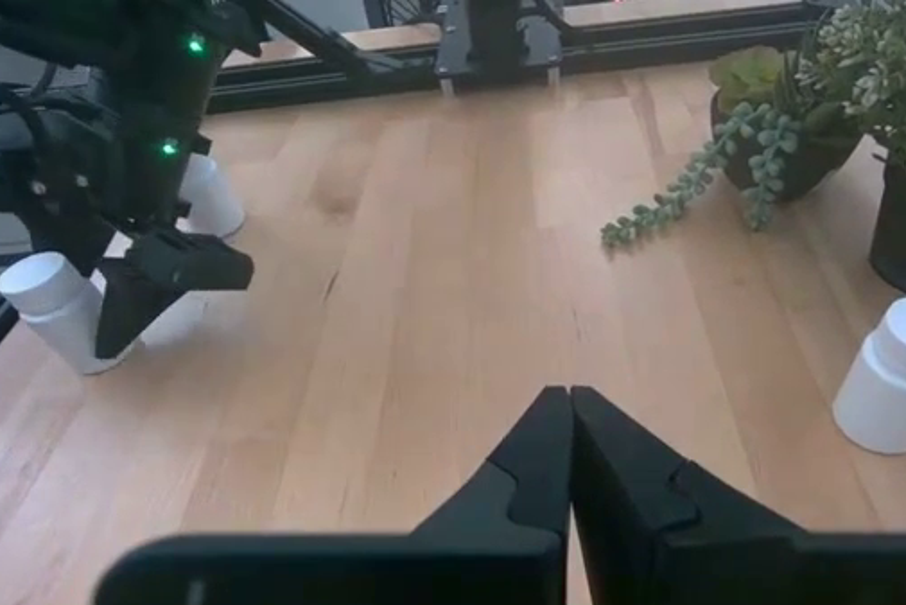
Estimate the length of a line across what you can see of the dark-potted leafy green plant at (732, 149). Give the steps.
True size ≈ 14.6 cm
Edge pixels: (617, 245), (809, 87)
Apparent size = sqrt((809 - 617)^2 + (245 - 87)^2) = 249 px
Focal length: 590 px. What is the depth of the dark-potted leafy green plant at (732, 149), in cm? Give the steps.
Distance = focal length * true size / apparent size = 590 * 14.6 / 249 = 34.6 cm
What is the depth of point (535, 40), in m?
0.58
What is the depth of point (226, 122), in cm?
59.6
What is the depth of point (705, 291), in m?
0.36
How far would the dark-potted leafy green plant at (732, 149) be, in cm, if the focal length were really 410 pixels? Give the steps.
Distance = focal length * true size / apparent size = 410 * 14.6 / 249 = 24.0 cm
